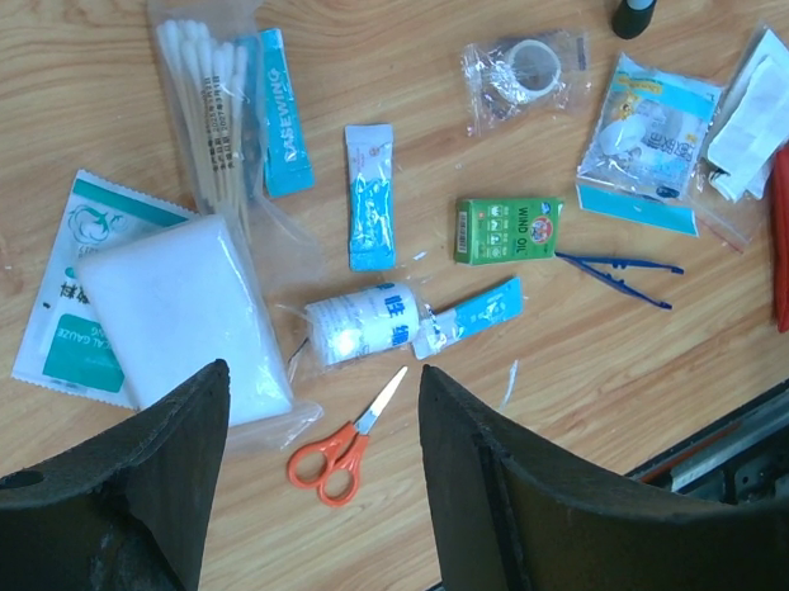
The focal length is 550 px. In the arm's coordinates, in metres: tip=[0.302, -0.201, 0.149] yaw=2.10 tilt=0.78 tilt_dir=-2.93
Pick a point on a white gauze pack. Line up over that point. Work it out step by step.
White gauze pack: pixel (169, 288)
Where the gripper would land: (255, 314)
Gap right in the image ≈ -0.036 m
Gap up in the image ≈ 0.012 m
Image right, in the arm's axes = (cos(yaw), sin(yaw)) = (cos(2.10), sin(2.10)) = (-0.505, 0.863)
Image up, in the arm's axes = (-sin(yaw), cos(yaw)) = (-0.863, -0.505)
Move = gap right × image right + gap up × image up = -0.036 × (-0.505, 0.863) + 0.012 × (-0.863, -0.505) = (0.008, -0.037) m
Target = tip + move = (0.302, -0.201) + (0.008, -0.037) = (0.310, -0.238) m
Length of the move = √(0.008² + (-0.037)²) = 0.038 m
Lined up before the move (within 0.02 m)? 0.038 ≥ 0.02, so no
